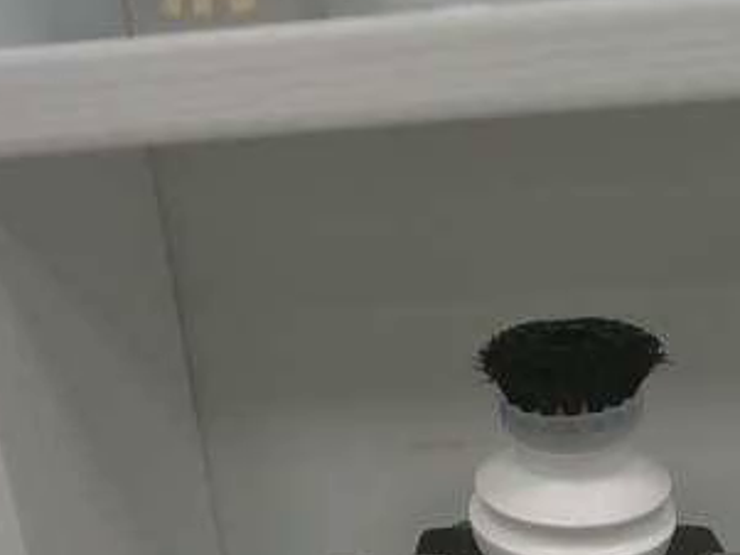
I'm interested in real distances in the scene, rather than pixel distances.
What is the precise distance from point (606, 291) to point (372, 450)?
6.9cm

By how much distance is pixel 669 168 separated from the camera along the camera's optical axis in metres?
0.210

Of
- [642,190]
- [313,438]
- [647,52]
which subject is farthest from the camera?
[313,438]

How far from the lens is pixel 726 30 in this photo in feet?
0.441

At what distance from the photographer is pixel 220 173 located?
0.228 m

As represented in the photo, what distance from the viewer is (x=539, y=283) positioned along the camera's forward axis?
0.723 feet

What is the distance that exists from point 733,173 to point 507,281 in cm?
5.6

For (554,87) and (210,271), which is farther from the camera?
(210,271)

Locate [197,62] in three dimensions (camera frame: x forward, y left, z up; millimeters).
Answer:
(148, 25, 31)

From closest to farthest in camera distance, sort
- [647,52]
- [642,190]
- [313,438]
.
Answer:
[647,52], [642,190], [313,438]

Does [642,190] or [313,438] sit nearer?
[642,190]

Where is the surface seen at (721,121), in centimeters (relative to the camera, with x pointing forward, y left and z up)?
(20.6, -7.7, 3.5)

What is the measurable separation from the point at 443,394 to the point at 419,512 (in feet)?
0.109

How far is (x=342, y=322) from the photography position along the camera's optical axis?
23.1cm

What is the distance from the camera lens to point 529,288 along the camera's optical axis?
22.1cm

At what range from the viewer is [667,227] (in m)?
0.213

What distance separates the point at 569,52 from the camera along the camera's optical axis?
139 mm

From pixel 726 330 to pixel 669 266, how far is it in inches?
0.80

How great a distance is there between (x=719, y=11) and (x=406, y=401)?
0.127 metres

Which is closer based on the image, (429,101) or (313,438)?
(429,101)

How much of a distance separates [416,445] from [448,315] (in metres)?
0.034

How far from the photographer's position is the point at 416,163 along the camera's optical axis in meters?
0.219

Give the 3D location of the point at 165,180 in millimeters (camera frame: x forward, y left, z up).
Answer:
(230, 46, 22)
